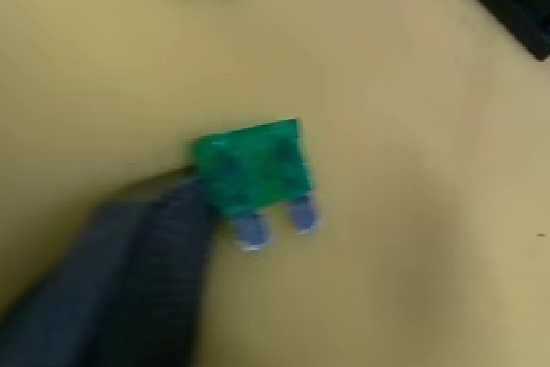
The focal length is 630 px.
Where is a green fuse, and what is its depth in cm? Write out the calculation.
Pixel: (253, 166)
Endpoints: (242, 129), (268, 245)
Apparent span = √((268 − 242)² + (245 − 129)²) = 119 px
True span ≈ 1.8 cm
Distance from the camera = focal length × true span / apparent span = 630 × 1.8 / 119 = 9.5 cm
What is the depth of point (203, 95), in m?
0.10
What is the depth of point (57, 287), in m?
0.06
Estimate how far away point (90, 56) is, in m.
0.09
